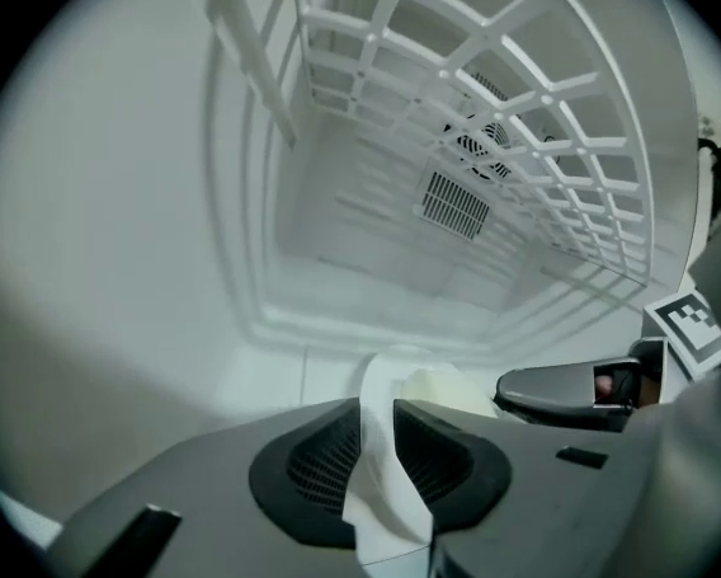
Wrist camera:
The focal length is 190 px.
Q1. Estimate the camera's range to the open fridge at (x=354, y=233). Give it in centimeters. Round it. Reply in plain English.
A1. From the viewpoint of this photo, the open fridge at (x=354, y=233) is 19 cm away.

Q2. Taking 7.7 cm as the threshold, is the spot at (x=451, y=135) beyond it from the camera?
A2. Yes.

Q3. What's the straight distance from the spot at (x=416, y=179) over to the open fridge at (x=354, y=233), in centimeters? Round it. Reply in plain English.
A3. Measured in 3D, the distance from the spot at (x=416, y=179) to the open fridge at (x=354, y=233) is 8 cm.

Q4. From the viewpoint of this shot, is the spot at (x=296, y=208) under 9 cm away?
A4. No.

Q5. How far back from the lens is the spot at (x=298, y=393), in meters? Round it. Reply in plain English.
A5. The range from the camera to the spot at (x=298, y=393) is 0.13 m.

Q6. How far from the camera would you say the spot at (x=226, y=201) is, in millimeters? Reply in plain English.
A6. Measured from the camera, the spot at (x=226, y=201) is 72 mm away.

